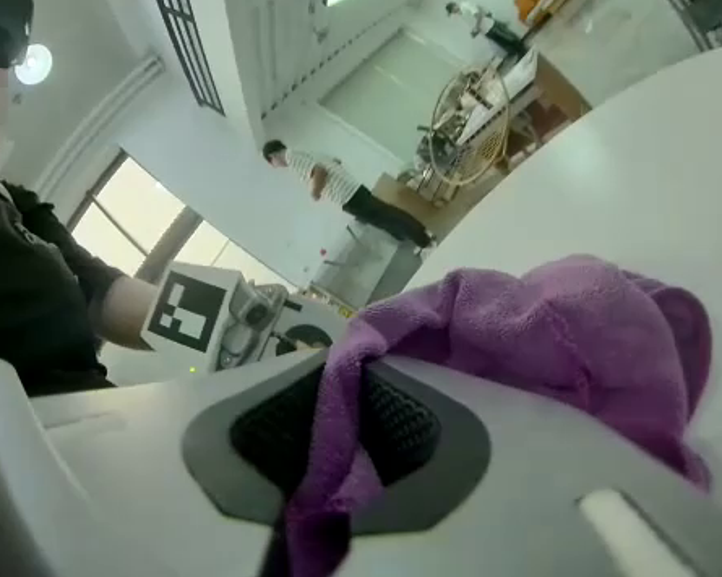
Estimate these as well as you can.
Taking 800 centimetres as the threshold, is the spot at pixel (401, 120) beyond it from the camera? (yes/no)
no
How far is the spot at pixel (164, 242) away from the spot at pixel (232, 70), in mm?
2894 millimetres
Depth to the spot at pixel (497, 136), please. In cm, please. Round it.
115 centimetres
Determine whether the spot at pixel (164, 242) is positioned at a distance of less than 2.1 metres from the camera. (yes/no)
no
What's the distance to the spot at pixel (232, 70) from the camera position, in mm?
1617 millimetres
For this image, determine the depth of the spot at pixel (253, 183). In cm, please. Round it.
324 centimetres
